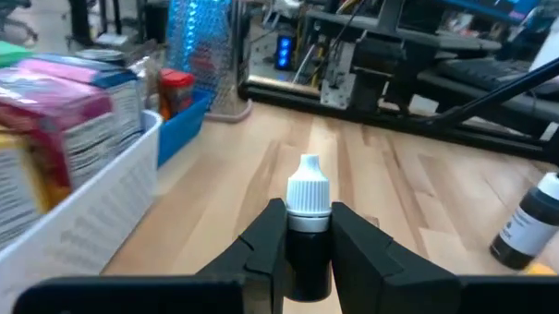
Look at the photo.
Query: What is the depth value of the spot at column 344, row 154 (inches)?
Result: 17.3
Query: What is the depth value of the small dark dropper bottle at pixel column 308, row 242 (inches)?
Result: 3.7
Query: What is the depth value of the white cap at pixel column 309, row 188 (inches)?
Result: 3.9
